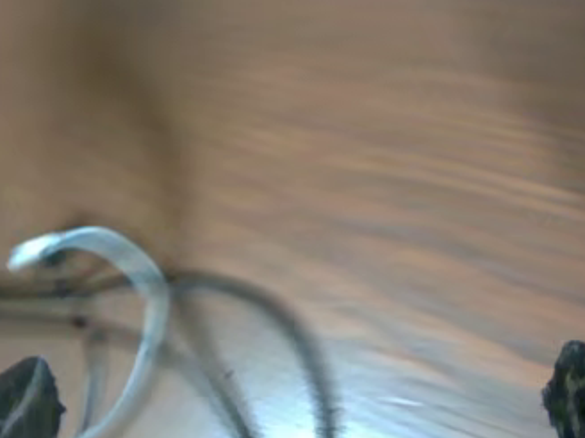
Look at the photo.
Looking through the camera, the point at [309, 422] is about 25.9cm away.
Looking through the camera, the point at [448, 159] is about 24.5cm away.
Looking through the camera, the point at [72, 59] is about 33.2cm away.
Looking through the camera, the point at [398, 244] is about 25.1cm away.
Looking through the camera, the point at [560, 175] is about 22.8cm away.
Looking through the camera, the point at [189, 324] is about 28.7cm away.
